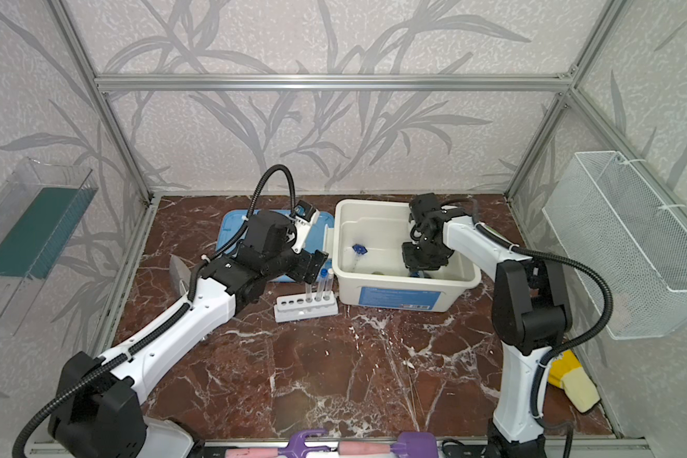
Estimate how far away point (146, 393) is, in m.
0.454
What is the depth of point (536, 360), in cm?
58.3
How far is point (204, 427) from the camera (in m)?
0.810
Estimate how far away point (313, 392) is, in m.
0.852
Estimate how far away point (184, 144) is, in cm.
114.4
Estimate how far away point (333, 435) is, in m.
0.797
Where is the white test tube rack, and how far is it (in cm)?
(288, 308), 95.4 cm
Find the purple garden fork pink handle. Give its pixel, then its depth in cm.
(296, 450), 76.3 cm
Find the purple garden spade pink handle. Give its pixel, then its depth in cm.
(417, 451), 77.5 cm
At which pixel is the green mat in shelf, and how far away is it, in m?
(42, 231), 0.662 m
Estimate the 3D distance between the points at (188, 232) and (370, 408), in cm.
70.4
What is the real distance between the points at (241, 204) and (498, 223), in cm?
80.4
